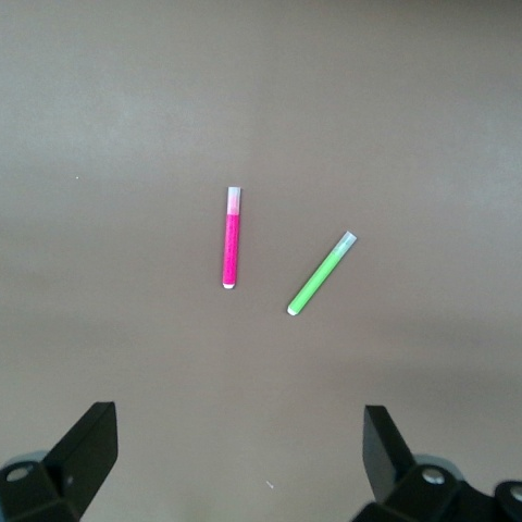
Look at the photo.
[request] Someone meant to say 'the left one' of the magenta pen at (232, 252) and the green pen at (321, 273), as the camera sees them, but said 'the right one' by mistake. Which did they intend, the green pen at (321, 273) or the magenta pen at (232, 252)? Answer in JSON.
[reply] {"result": "the magenta pen"}
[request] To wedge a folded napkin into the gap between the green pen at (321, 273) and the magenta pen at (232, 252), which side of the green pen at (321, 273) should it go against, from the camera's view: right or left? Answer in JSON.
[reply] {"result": "left"}
